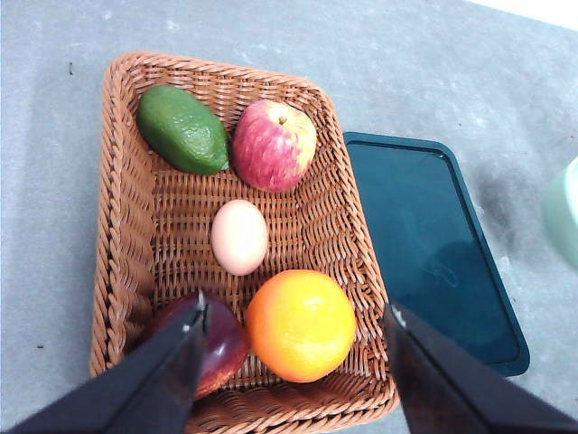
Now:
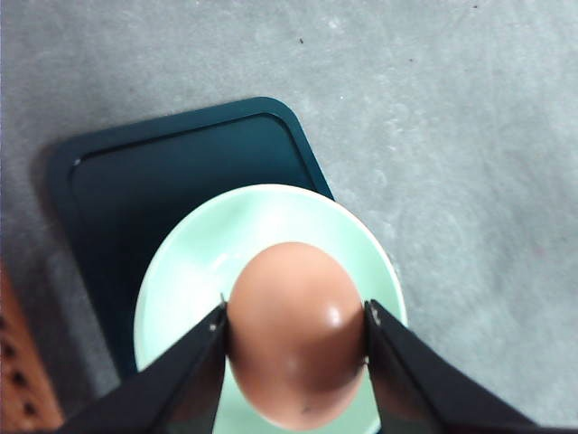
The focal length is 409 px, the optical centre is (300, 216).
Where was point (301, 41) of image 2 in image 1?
[459, 124]
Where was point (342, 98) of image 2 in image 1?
[481, 158]
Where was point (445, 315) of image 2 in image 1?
[537, 296]
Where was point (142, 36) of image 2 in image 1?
[381, 100]
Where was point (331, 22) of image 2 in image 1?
[478, 119]
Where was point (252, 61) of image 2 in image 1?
[432, 125]
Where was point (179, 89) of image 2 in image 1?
[395, 128]
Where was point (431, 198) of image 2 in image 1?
[532, 228]
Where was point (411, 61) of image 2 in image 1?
[525, 151]
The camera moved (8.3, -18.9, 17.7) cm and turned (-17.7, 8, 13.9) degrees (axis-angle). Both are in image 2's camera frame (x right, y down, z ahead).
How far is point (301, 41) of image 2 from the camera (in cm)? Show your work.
In image 1: (459, 124)
Lens distortion: small
Corrected for the turn = (459, 124) rotated by (17.7, -8, -13.9) degrees = (369, -50)
Parallax in y = -50 - 41 = -91 px
Pixels from centre = -50 - 216 = -266 px
Depth = (focal length * move down - pixels from centre * move ahead) / parallax = (409 * (-18.9) - (-266) * 17.7) / (-91) = (-7730.1 - (-4708.2)) / (-91) = -3021.9 / (-91) = 33.2 cm
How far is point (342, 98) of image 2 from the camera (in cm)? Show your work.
In image 1: (481, 158)
Lens distortion: small
Corrected for the turn = (481, 158) rotated by (17.7, -8, -13.9) degrees = (397, -13)
Parallax in y = -13 - 98 = -111 px
Pixels from centre = -13 - 216 = -229 px
Depth = (focal length * move down - pixels from centre * move ahead) / parallax = (409 * (-18.9) - (-229) * 17.7) / (-111) = (-7730.1 - (-4053.3)) / (-111) = -3676.8 / (-111) = 33.1 cm
